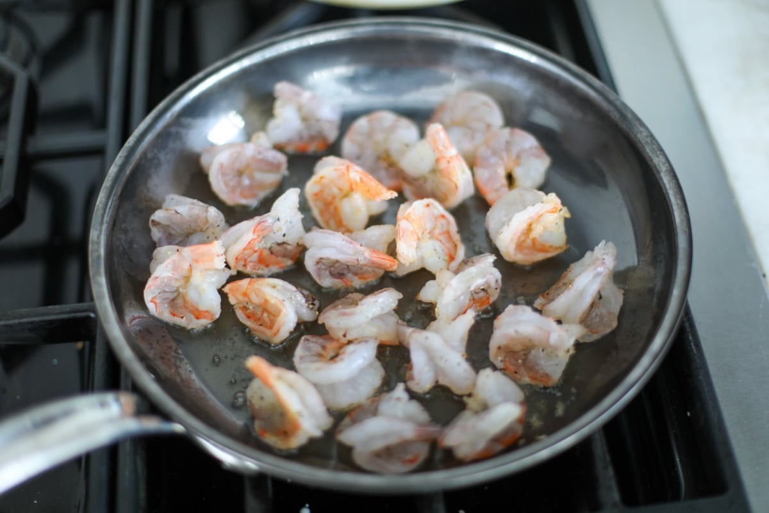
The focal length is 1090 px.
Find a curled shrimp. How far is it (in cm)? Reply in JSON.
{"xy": [388, 433], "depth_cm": 49.3}
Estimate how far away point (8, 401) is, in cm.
55.6
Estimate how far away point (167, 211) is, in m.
0.567
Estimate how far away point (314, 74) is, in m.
0.642
